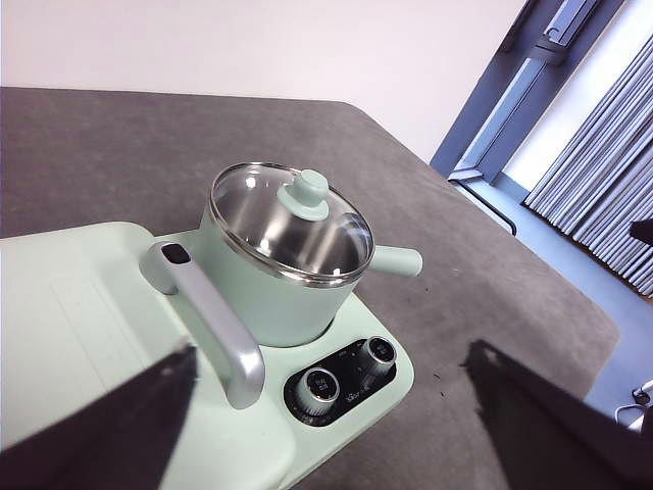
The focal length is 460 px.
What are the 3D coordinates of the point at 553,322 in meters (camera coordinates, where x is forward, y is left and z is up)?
(0.773, -0.364, -0.127)

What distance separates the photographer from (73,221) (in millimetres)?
499

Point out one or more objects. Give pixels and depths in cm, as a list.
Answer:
- small steamer (270, 291): 36.8 cm
- lid (291, 219): 40.5 cm

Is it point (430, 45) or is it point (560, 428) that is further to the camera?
point (430, 45)

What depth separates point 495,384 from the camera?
10.3cm

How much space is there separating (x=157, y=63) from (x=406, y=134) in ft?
2.943

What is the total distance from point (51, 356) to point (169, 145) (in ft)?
1.481

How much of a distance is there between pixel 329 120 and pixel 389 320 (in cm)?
56.1

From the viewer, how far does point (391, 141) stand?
3.549ft

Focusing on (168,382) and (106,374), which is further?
(106,374)

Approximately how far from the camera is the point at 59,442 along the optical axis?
0.255 ft

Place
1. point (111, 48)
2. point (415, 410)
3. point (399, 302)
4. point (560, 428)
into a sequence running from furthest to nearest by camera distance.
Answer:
point (111, 48), point (399, 302), point (415, 410), point (560, 428)

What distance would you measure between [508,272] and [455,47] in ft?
2.583

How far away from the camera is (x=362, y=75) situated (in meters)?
1.130

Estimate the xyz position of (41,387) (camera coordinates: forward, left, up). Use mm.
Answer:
(276, 174, -84)

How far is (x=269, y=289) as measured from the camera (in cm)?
36.8

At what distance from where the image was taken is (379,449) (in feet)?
1.465

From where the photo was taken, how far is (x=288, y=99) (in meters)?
1.011
